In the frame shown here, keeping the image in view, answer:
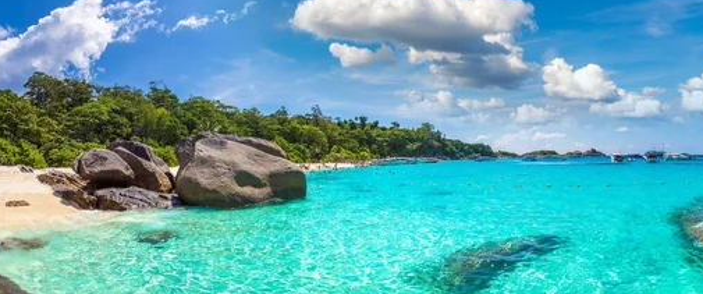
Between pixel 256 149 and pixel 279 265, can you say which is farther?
pixel 256 149

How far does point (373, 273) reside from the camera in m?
11.6

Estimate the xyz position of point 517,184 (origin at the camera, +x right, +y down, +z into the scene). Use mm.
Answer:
(17703, 4005, 46649)

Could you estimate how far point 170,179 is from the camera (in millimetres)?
26491

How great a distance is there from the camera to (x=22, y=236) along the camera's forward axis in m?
14.5

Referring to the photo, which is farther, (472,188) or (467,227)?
(472,188)

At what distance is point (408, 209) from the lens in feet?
79.9

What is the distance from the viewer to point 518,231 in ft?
57.6

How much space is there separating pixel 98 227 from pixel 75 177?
11.8 m

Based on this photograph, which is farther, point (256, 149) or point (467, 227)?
point (256, 149)

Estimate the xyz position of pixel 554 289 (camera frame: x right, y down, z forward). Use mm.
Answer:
(4911, 3425, 10592)

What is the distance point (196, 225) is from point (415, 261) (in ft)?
31.1

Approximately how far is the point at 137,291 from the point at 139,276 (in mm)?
1145

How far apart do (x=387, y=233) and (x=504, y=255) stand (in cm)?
479

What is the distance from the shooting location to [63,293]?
9.58 metres

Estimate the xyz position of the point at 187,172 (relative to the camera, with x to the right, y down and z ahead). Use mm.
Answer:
(-8621, 1312, 23352)

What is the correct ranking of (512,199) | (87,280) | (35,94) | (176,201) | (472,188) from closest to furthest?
1. (87,280)
2. (176,201)
3. (512,199)
4. (472,188)
5. (35,94)

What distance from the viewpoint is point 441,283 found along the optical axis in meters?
10.8

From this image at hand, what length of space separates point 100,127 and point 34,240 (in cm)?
5568

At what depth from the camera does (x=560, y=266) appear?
12.5 m

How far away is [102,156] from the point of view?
23792 millimetres

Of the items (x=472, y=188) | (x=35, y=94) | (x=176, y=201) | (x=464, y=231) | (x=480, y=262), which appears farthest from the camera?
(x=35, y=94)

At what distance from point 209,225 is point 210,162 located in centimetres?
638
